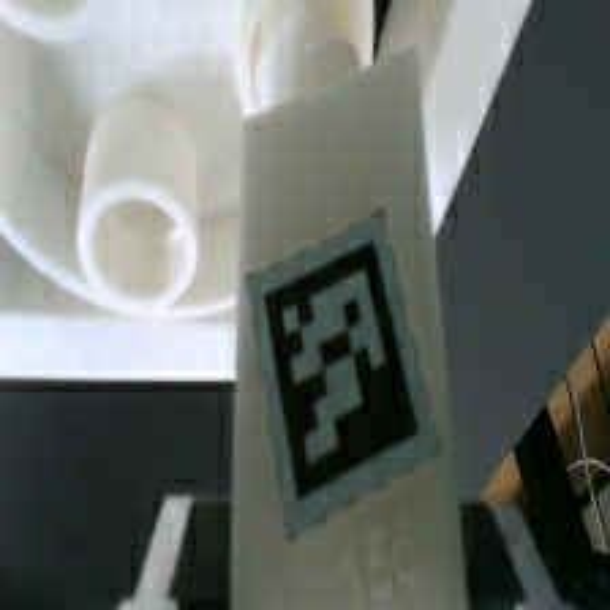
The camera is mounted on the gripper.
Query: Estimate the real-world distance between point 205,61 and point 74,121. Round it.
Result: The direct distance between point 205,61 and point 74,121 works out to 4 cm.
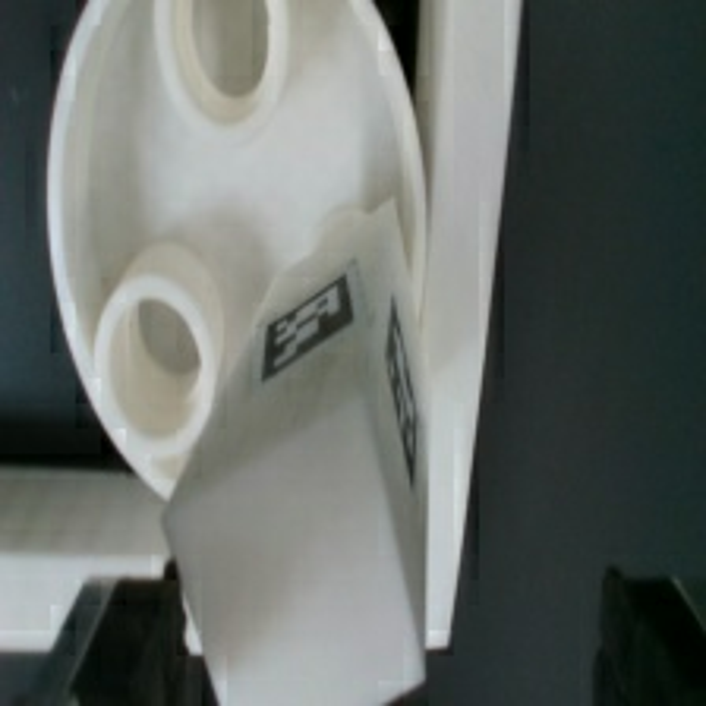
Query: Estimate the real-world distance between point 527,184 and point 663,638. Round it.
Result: The direct distance between point 527,184 and point 663,638 works out to 12 cm.
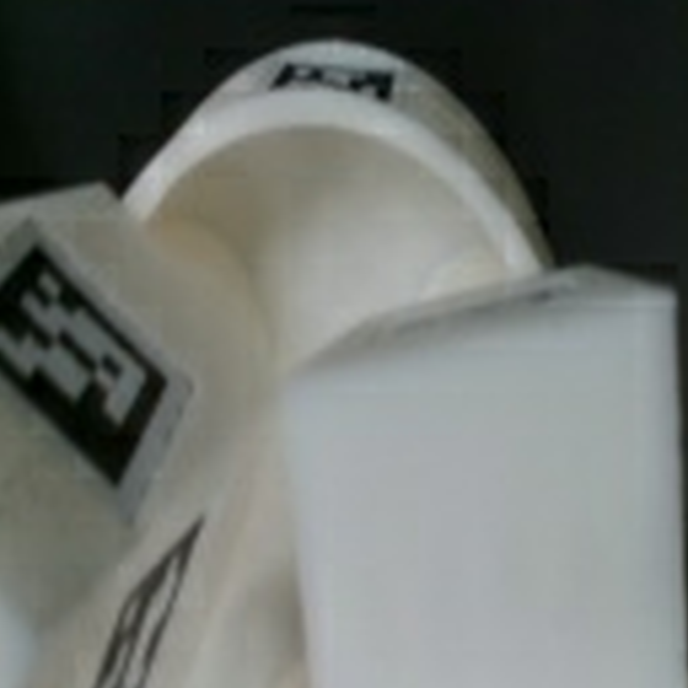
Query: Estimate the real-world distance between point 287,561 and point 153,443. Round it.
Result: The direct distance between point 287,561 and point 153,443 works out to 6 cm.
